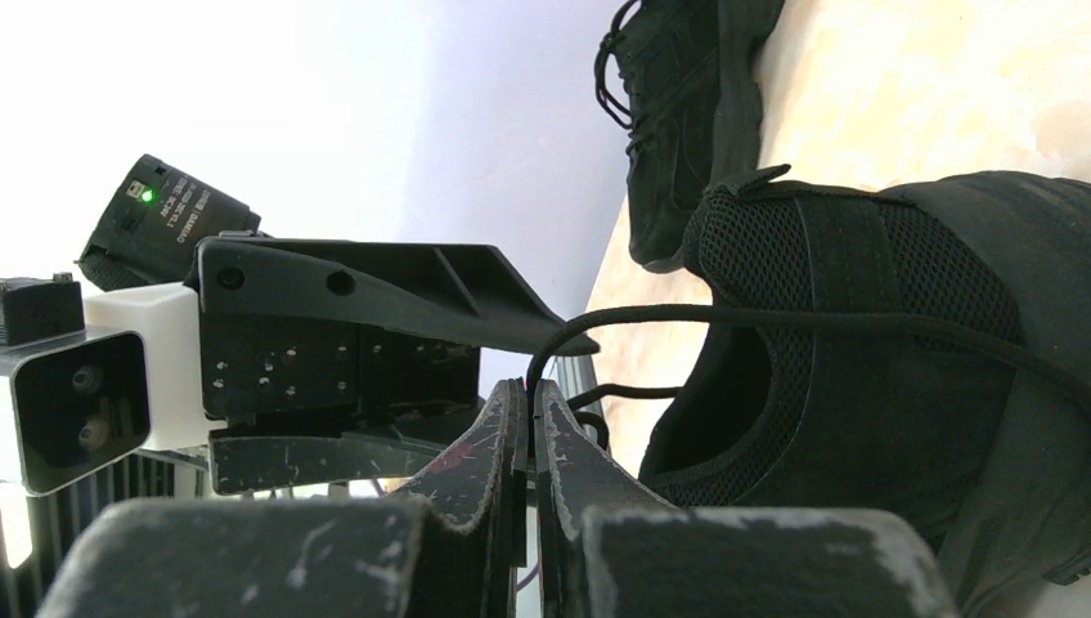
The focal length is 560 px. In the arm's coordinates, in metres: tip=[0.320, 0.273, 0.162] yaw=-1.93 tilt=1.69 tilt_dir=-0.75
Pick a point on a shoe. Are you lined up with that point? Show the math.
Shoe: at (683, 63)
Where the gripper would land if lowered straight down: (987, 514)
Error right in the picture ~ 0.100 m (measured parallel to the ground, though from here the point appears left of the landing spot)
Error up in the picture ~ 0.298 m
Picture right, in the arm's axes = (cos(yaw), sin(yaw)) = (cos(-1.93), sin(-1.93)) = (-0.352, -0.936)
Picture up, in the arm's axes = (-sin(yaw), cos(yaw)) = (0.936, -0.352)
Move = error right * picture right + error up * picture up = 0.100 * (-0.352, -0.936) + 0.298 * (0.936, -0.352) = (0.244, -0.198) m
Goal = tip + move = (0.320, 0.273) + (0.244, -0.198) = (0.564, 0.075) m
Distance to move = sqrt(0.244**2 + (-0.198)**2) = 0.314 m
Lined up (within 0.02 m)? 0.314 >= 0.02, so no
